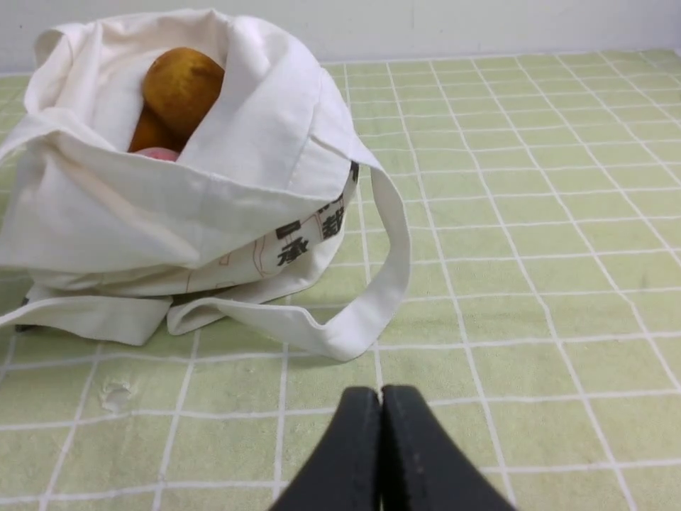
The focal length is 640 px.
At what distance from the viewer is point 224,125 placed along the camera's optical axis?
314 mm

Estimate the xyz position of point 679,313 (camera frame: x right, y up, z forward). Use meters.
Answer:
(0.198, -0.034, 0.372)

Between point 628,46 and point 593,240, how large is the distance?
17.87 inches

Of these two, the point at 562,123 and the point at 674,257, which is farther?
the point at 562,123

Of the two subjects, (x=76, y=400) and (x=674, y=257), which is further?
(x=674, y=257)

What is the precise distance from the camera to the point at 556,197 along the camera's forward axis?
0.49 meters

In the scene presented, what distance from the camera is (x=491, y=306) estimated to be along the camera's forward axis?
379 mm

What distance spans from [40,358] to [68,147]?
0.12 metres

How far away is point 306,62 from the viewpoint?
1.148 feet

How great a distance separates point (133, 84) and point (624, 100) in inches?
19.34

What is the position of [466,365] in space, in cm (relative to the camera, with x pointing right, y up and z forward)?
(6.6, -5.8, 33.7)

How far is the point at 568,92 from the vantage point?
671 mm

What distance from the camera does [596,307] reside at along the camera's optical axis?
14.83 inches

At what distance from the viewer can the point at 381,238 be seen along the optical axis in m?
0.44

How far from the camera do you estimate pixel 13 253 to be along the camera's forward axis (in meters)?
0.31

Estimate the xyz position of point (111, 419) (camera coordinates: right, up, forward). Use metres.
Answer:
(-0.110, -0.079, 0.312)

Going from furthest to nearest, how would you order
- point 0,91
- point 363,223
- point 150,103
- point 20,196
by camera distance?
point 0,91 → point 363,223 → point 150,103 → point 20,196

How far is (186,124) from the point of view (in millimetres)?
368

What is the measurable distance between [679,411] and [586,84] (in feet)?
1.55

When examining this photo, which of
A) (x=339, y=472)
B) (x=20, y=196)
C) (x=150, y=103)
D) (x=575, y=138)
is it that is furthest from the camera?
(x=575, y=138)

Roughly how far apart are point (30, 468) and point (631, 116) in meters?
0.58

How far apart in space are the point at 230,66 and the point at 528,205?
0.25 m

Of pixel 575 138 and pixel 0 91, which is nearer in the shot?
pixel 575 138
